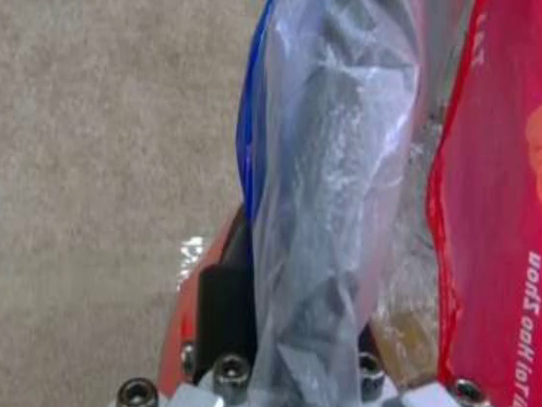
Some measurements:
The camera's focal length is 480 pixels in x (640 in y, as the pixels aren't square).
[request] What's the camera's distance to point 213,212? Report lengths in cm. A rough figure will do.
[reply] about 50 cm
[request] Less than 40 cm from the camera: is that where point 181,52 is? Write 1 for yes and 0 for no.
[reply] 0
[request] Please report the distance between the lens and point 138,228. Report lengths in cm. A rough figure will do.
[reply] about 46 cm
